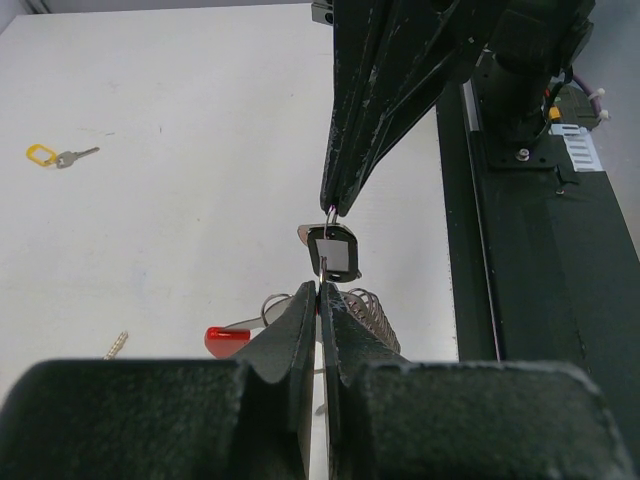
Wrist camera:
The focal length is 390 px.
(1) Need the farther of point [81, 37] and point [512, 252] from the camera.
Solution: point [81, 37]
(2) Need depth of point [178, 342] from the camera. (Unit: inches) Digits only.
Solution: 13.9
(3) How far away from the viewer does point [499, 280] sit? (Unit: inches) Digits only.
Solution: 14.0
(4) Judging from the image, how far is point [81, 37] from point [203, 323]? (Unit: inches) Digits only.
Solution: 22.3
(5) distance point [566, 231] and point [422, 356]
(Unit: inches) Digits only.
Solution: 7.5
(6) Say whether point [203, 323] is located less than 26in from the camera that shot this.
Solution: yep
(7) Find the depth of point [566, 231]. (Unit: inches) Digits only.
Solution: 14.7
